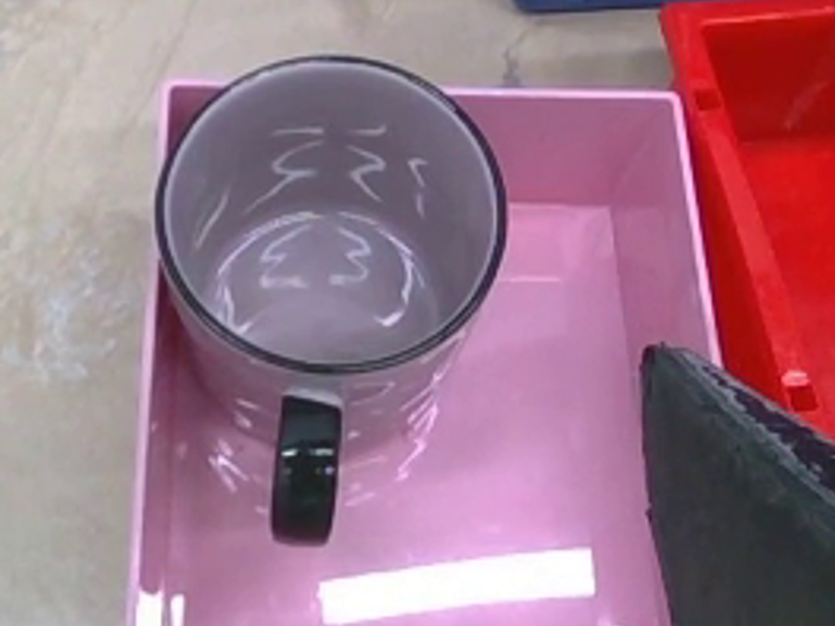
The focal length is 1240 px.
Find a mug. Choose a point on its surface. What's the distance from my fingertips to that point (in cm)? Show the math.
Where the fingertips would meet: at (309, 375), depth ≈ 14.8 cm
Mug: at (333, 194), depth ≈ 37.2 cm
Forward = object depth - fingertip depth = 37.2 - 14.8 = 22.4 cm
Right of the fingertips ≈ -0.5 cm
Down from the fingertips ≈ -1.7 cm
Total distance = √(forward² + right² + down²) = √(22.4² + (-0.5)² + (-1.7)²) = 22.5 cm
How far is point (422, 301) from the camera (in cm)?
38.2
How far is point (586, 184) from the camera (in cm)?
40.3
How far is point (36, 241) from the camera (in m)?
0.40
